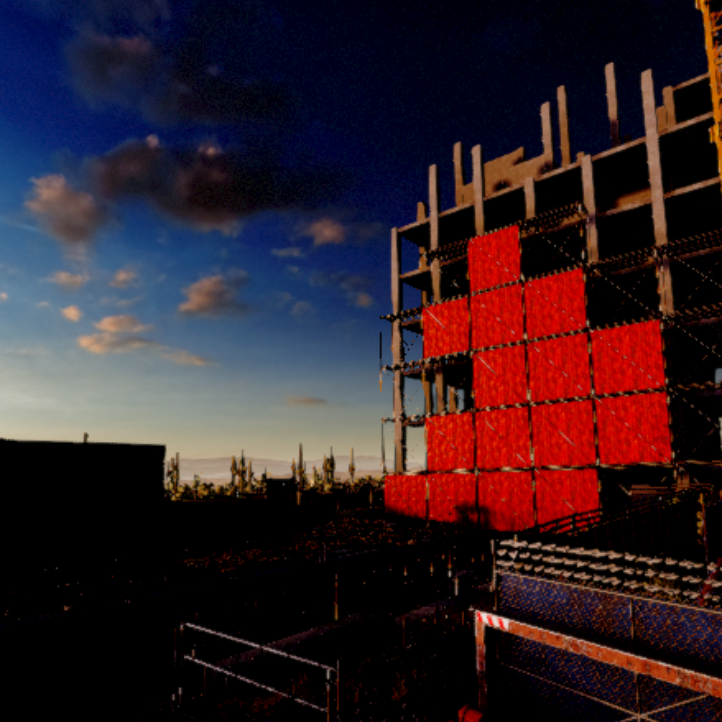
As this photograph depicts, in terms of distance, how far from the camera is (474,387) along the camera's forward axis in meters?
34.5

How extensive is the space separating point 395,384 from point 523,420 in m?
10.7

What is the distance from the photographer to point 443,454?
35.4 metres

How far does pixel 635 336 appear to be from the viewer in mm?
27968

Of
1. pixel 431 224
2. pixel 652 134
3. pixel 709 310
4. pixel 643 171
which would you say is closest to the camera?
pixel 709 310

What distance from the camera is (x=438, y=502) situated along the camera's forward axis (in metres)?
35.0

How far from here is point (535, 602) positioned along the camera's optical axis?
5.89m

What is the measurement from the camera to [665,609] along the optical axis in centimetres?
454

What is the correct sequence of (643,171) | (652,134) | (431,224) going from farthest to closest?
1. (431,224)
2. (643,171)
3. (652,134)

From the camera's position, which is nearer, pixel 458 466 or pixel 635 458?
pixel 635 458

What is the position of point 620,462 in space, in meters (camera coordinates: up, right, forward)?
(-5.62, 14.58, 27.32)

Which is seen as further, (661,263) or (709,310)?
(661,263)

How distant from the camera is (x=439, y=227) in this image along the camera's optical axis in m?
41.6

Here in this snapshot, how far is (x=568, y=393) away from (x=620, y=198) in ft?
51.4

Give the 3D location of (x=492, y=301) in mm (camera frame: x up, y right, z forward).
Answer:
(3923, 8984, 34630)

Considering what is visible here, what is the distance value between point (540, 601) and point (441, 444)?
3012cm

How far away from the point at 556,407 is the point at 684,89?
27.3 m

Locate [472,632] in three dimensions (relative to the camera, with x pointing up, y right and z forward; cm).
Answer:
(-490, 206, 894)

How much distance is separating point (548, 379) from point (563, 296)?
16.7ft

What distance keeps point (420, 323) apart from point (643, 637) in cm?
3751

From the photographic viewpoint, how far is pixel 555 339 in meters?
31.2

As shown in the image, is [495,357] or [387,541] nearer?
[387,541]

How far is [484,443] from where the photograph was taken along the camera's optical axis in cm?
3334
